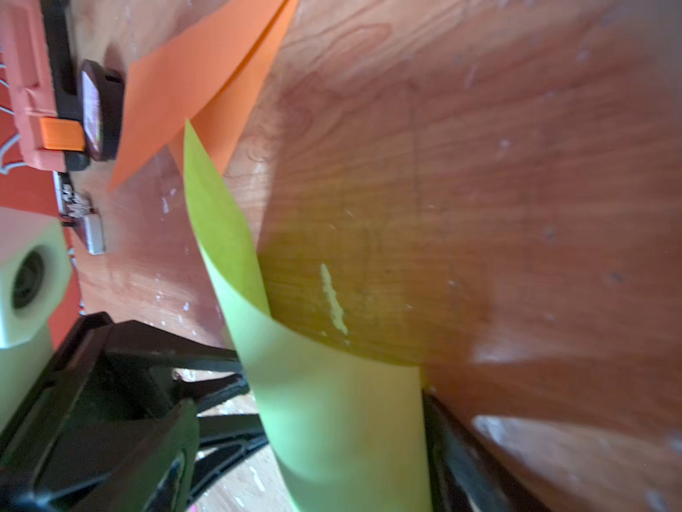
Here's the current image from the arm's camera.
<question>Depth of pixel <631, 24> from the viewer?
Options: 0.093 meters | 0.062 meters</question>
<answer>0.062 meters</answer>
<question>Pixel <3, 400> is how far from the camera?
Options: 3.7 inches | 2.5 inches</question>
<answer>3.7 inches</answer>
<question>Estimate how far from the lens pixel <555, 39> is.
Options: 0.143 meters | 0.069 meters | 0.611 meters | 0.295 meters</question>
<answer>0.069 meters</answer>
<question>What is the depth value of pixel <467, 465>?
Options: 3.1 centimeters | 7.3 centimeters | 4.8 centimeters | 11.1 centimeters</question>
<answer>7.3 centimeters</answer>
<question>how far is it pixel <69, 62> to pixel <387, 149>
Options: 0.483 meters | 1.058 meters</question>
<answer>0.483 meters</answer>
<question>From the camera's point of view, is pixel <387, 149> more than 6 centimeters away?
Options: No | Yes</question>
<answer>Yes</answer>
